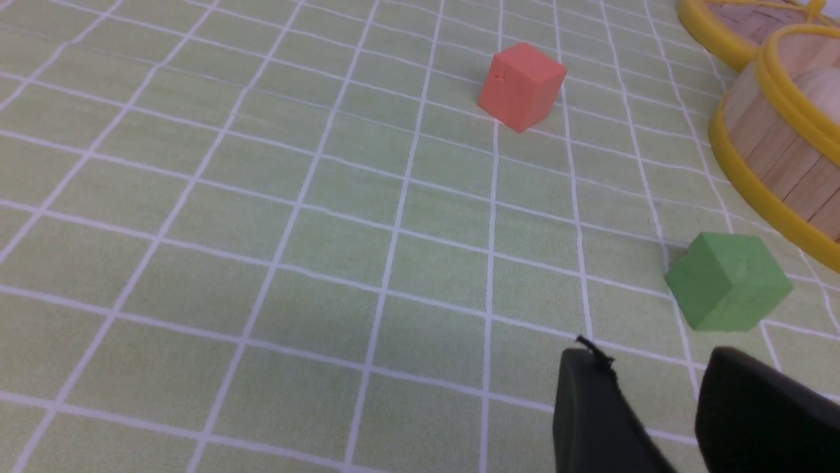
Question: narrower than 0.08 metres, the green cube?
Answer: Yep.

Question: Quick one: depth of the green cube? No need to be exact.
Answer: It's about 0.27 metres away.

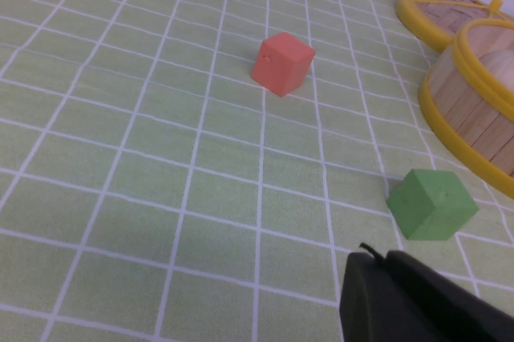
Question: Quick one: depth of the green cube? No need to be exact.
Answer: It's about 0.27 metres away.

